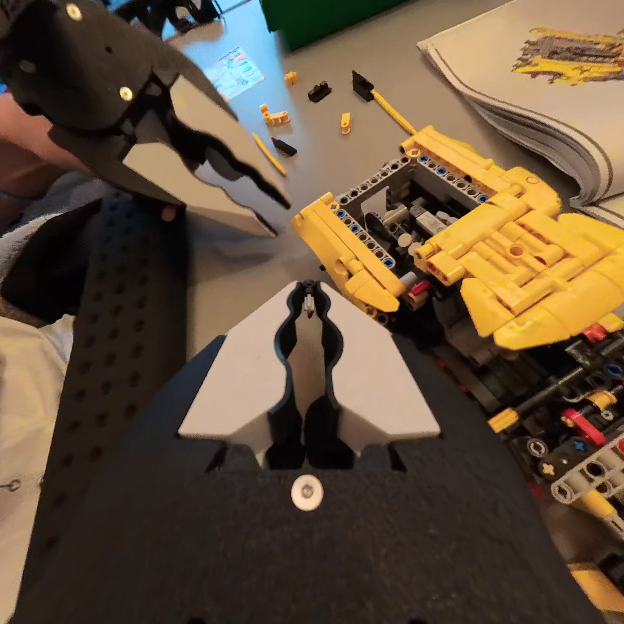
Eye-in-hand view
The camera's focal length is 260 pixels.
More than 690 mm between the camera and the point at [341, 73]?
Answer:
No.
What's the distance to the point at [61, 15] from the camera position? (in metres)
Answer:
Approximately 0.141 m.
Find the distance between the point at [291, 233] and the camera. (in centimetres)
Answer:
Approximately 23.0 cm.
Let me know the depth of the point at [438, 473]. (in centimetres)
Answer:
Approximately 5.6 cm.
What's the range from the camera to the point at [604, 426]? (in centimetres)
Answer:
Approximately 11.6 cm.
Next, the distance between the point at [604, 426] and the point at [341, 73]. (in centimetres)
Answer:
Approximately 39.0 cm.
